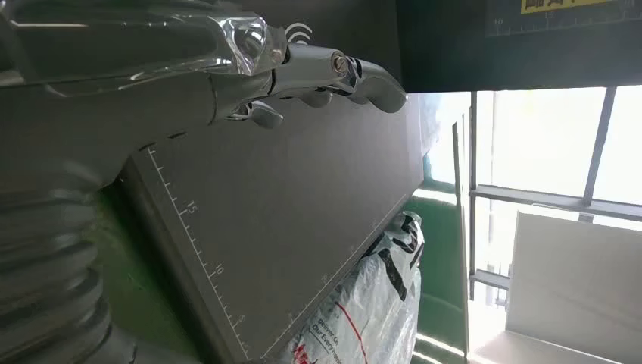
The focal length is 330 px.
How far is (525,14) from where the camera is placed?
300mm

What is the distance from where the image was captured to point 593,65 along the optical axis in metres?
0.29

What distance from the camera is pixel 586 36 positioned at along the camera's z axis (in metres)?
0.28

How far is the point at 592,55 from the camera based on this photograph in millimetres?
284

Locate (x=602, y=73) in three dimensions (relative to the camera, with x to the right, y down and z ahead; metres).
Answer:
(0.248, -0.099, 0.286)

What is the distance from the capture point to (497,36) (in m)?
0.32

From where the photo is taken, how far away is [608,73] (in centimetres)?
28.4

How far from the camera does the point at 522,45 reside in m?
0.31

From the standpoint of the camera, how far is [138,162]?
162mm

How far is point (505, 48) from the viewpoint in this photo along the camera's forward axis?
0.32 m
